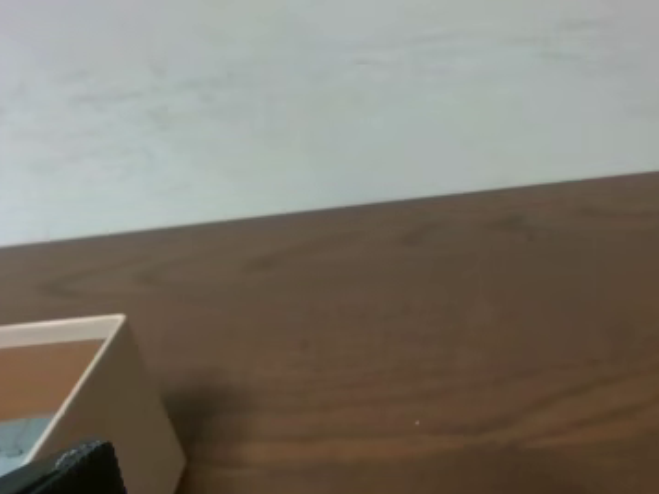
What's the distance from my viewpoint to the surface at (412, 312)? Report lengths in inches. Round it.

approx. 17 inches

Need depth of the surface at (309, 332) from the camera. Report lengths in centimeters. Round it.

approx. 44 centimeters

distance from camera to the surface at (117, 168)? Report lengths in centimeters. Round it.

approx. 62 centimeters

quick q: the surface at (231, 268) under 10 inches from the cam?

nope

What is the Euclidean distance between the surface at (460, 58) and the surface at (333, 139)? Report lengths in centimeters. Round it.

approx. 14 centimeters

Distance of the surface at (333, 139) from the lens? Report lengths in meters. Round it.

approx. 0.58 meters

